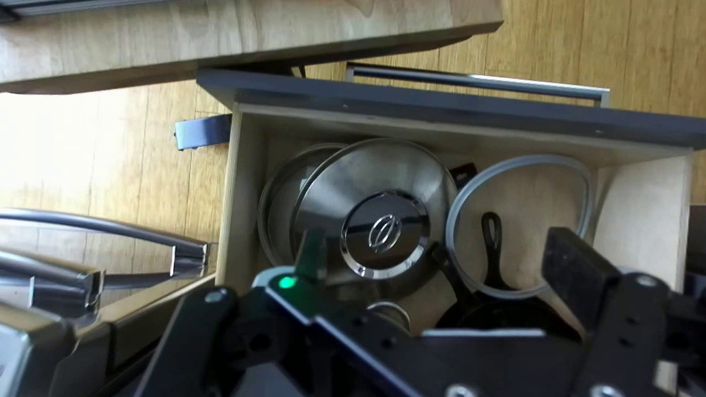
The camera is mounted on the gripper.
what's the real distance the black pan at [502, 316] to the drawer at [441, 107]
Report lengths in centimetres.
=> 40 cm
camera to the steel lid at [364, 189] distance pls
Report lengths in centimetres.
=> 63 cm
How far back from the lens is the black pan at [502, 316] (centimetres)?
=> 67 cm
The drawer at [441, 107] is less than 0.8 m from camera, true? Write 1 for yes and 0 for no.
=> 1
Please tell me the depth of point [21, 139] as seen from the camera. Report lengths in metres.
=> 1.18 m
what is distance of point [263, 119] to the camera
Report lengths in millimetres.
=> 558 mm
